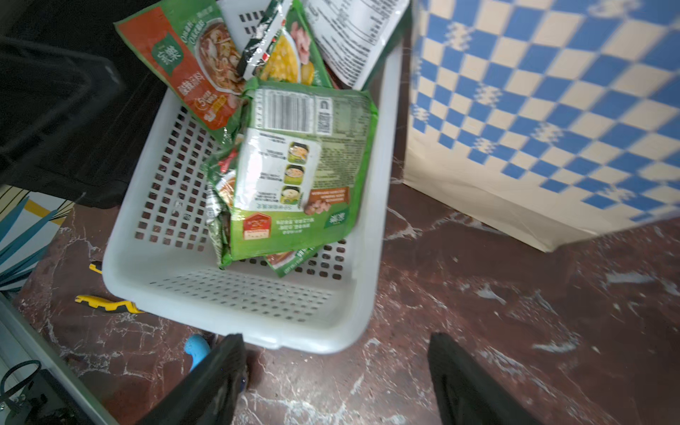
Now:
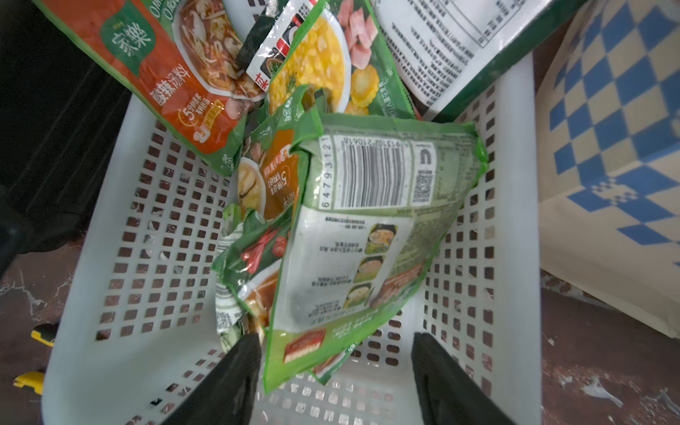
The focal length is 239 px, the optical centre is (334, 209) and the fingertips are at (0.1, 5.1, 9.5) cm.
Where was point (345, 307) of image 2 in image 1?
[282, 202]
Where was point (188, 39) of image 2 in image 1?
[205, 56]
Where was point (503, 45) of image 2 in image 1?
[385, 43]
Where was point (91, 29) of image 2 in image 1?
[146, 49]
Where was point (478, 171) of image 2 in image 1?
[370, 120]
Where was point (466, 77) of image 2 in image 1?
[369, 65]
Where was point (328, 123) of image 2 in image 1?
[263, 84]
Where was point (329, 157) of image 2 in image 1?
[260, 99]
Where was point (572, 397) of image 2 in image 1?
[468, 298]
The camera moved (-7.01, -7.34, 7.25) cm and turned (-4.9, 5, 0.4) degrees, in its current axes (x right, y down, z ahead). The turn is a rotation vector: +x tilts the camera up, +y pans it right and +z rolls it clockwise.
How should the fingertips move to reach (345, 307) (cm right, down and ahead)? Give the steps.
In image 1: (282, 202)
Lens distortion: small
Corrected for the turn = (282, 202) rotated by (4.9, -5, -0.4) degrees = (259, 181)
Shift in y = 181 - 307 = -126 px
Pixels from centre = 181 - 209 = -28 px
Depth = (focal length × move down - pixels from centre × move ahead) / shift = (239 × (-7.34) - (-28) × 7.25) / (-126) = (-1754.26 - (-203)) / (-126) = -1551.26 / (-126) = 12.3 cm
Right of the camera ≈ 0.6 cm
Down from the camera ≈ 4.7 cm
Offset = (right, down, depth) - fingertips = (0.6, 4.7, 12.3) - (0.1, 5.1, 9.5) = (0.5, -0.4, 2.8) cm
If I closed now, would that point be between the fingertips? no
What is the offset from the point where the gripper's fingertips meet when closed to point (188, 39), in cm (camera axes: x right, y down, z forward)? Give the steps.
In image 1: (205, 56)
Lens distortion: small
Corrected for the turn = (205, 56) rotated by (4.9, -5, -0.4) degrees = (166, 17)
Shift in x = 166 - 188 = -22 px
Pixels from centre = 166 - 334 = -168 px
Depth = (focal length × move right - pixels from centre × move ahead) / shift = (239 × (-7.01) - (-168) × 7.25) / (-22) = (-1675.39 - (-1218)) / (-22) = -457.39 / (-22) = 20.8 cm
Right of the camera ≈ -12.6 cm
Down from the camera ≈ -13.7 cm
Offset = (right, down, depth) - fingertips = (-12.6, -13.7, 20.8) - (0.1, 5.1, 9.5) = (-12.7, -18.8, 11.3) cm
If I closed now, would that point be between the fingertips? no
